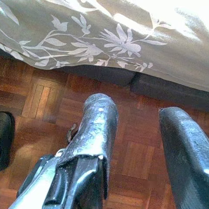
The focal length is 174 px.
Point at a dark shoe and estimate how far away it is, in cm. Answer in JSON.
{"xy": [0, 139], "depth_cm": 63.2}
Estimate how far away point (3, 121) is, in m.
0.637
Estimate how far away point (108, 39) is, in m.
0.330
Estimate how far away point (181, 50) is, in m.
0.325
